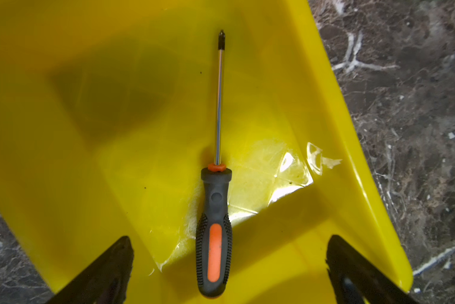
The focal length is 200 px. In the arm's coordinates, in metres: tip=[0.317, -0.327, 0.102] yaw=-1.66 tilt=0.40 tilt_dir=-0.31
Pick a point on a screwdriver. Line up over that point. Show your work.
Screwdriver: pixel (215, 206)
Going straight down, the gripper lands at: (221, 201)
Gap right in the image ≈ -0.005 m
Gap up in the image ≈ -0.003 m
Image right, in the arm's axes = (cos(yaw), sin(yaw)) = (cos(-1.66), sin(-1.66)) = (-0.089, -0.996)
Image up, in the arm's axes = (-sin(yaw), cos(yaw)) = (0.996, -0.089)
Move = gap right × image right + gap up × image up = -0.005 × (-0.089, -0.996) + (-0.003) × (0.996, -0.089) = (-0.003, 0.005) m
Goal = tip + move = (0.317, -0.327) + (-0.003, 0.005) = (0.314, -0.322) m
Distance to move = √((-0.003)² + 0.005²) = 0.006 m
Already lined up (within 0.02 m)? 0.006 < 0.02, so yes
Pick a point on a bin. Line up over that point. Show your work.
Bin: pixel (41, 114)
Going straight down, the gripper lands at: (221, 201)
Gap right in the image ≈ -0.120 m
Gap up in the image ≈ 0.059 m
Image right, in the arm's axes = (cos(yaw), sin(yaw)) = (cos(-1.66), sin(-1.66)) = (-0.089, -0.996)
Image up, in the arm's axes = (-sin(yaw), cos(yaw)) = (0.996, -0.089)
Move = gap right × image right + gap up × image up = -0.120 × (-0.089, -0.996) + 0.059 × (0.996, -0.089) = (0.069, 0.114) m
Goal = tip + move = (0.317, -0.327) + (0.069, 0.114) = (0.386, -0.213) m
Distance to move = √(0.069² + 0.114²) = 0.133 m
Already lined up (within 0.02 m)? 0.133 ≥ 0.02, so no
